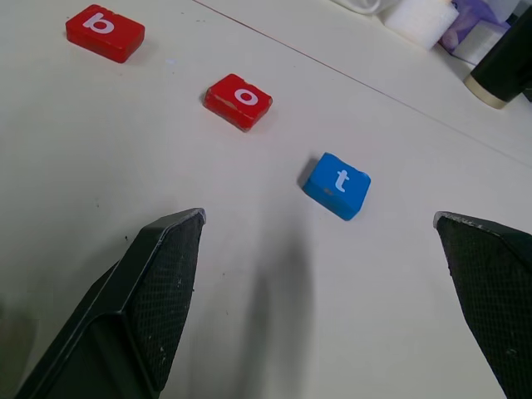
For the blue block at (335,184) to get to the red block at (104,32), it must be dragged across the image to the left.
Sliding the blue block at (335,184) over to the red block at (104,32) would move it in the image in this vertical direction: up.
